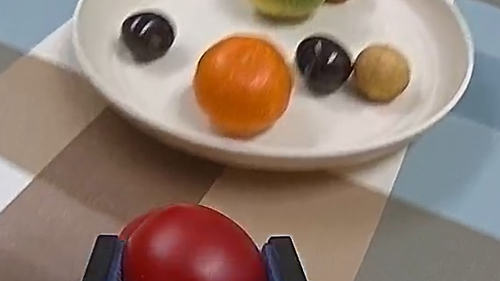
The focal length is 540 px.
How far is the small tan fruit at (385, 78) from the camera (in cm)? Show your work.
Real span ≈ 2.6 cm
Opposite edges: (360, 53), (400, 93)
Apparent span = √((400 − 360)² + (93 − 53)²) = 57 px
Distance = focal length × real span ÷ apparent span = 540 × 2.6 ÷ 57 = 24.6 cm
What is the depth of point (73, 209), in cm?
20.6
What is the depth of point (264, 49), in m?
0.214
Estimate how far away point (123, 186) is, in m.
0.214
